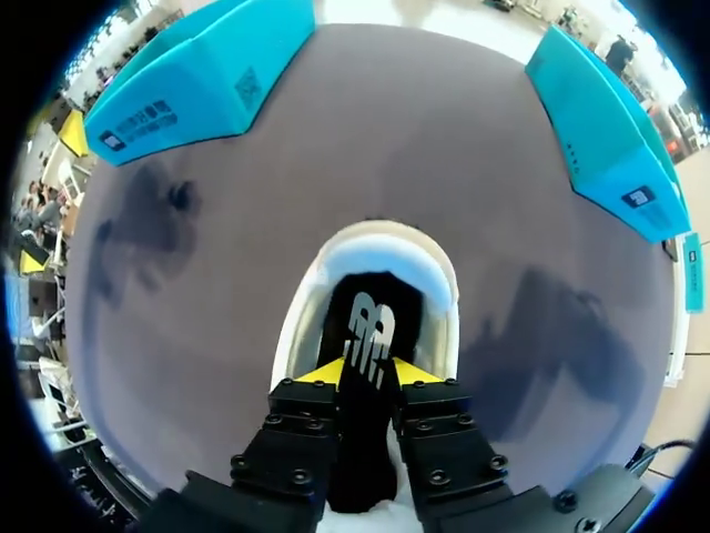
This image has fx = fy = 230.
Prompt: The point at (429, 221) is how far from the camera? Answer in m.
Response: 0.193 meters

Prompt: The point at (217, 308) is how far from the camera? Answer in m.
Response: 0.179 meters

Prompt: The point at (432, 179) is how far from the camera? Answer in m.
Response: 0.198 meters

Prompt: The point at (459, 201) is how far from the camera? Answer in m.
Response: 0.196 meters

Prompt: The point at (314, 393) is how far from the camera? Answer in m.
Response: 0.079 meters

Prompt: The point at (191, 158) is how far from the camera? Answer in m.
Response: 0.198 meters

